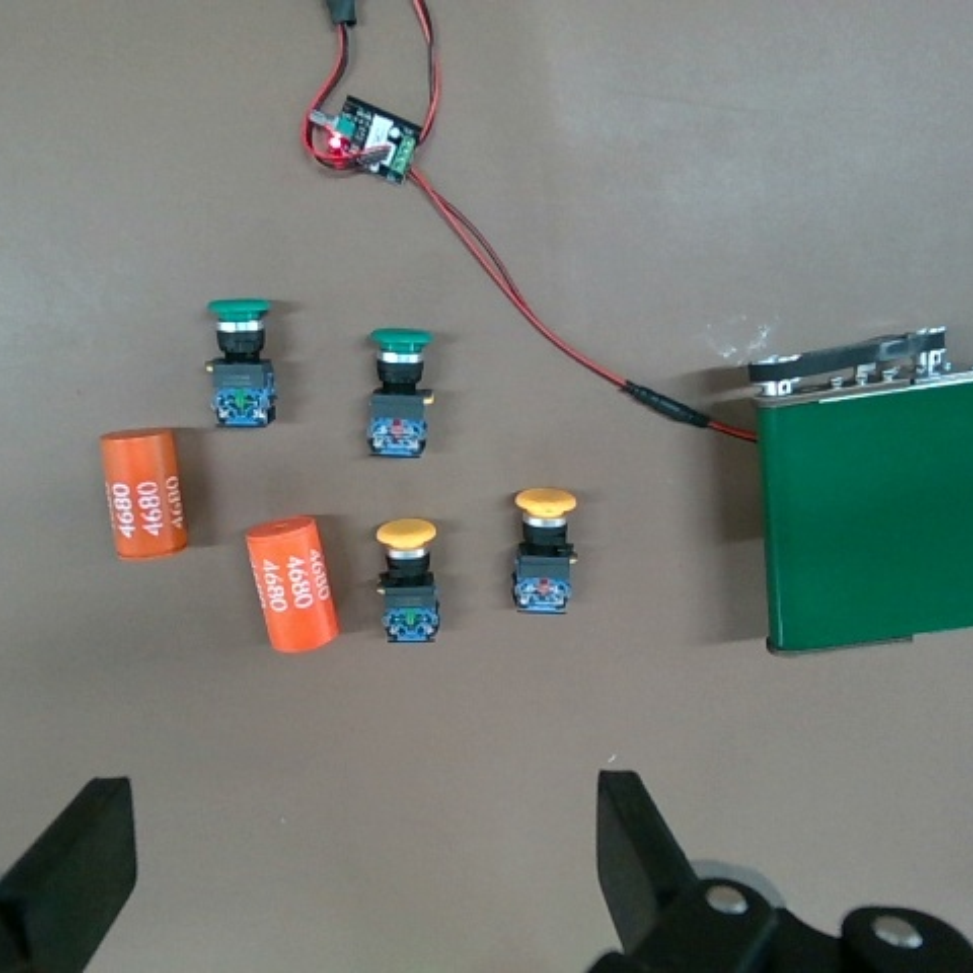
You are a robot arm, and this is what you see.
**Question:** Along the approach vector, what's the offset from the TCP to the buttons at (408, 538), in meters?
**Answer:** 0.343

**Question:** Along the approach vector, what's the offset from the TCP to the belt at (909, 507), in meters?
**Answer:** 0.287

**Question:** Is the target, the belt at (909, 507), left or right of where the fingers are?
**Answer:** right

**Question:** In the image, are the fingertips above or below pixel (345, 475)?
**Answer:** below

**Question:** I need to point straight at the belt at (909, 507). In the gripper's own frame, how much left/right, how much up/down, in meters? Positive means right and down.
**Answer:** (0.290, -0.030)

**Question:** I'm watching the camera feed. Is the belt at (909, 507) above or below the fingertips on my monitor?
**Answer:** above

